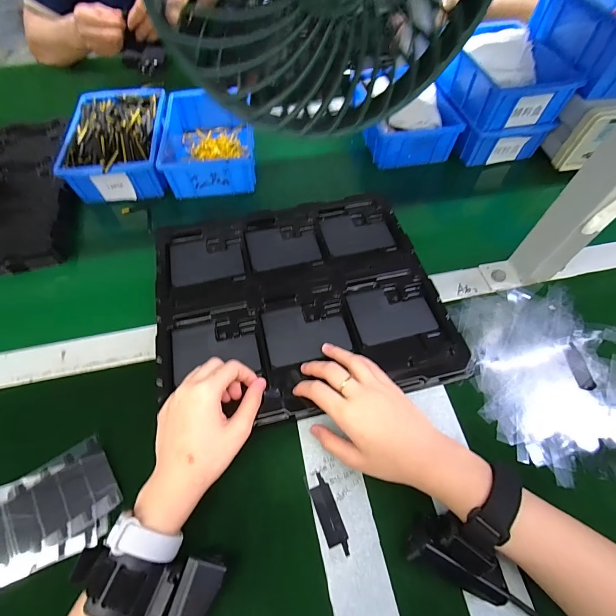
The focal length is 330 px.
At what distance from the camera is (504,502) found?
24.9 centimetres

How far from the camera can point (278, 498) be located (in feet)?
0.988

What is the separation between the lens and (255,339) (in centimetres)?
37.1

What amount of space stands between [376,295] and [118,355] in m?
0.308

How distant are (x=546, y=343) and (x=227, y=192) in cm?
48.0

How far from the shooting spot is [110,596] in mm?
222

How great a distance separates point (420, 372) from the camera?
1.131 feet

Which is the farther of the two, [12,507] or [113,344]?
[113,344]

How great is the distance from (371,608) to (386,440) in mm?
131

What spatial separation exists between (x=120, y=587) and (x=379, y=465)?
0.666 feet

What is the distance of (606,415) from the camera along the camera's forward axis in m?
0.342

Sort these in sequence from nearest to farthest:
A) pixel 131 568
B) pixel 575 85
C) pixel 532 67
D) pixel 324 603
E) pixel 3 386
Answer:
pixel 131 568 < pixel 324 603 < pixel 3 386 < pixel 575 85 < pixel 532 67

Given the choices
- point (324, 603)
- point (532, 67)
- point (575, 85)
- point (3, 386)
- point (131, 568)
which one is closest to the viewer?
point (131, 568)

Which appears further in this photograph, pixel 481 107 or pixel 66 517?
pixel 481 107

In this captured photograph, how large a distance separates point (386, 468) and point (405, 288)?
206mm

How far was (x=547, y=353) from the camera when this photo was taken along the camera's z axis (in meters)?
0.381

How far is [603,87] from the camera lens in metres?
0.464

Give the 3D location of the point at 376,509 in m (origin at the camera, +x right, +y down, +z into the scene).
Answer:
(0.062, 0.182, 0.300)

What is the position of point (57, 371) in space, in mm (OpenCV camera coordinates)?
(-279, 71, 369)

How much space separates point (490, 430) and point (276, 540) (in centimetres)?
23.0

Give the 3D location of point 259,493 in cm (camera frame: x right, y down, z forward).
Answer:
(-4.4, 16.8, 29.9)

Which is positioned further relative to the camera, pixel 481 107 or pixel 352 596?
pixel 481 107

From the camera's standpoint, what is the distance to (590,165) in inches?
12.47
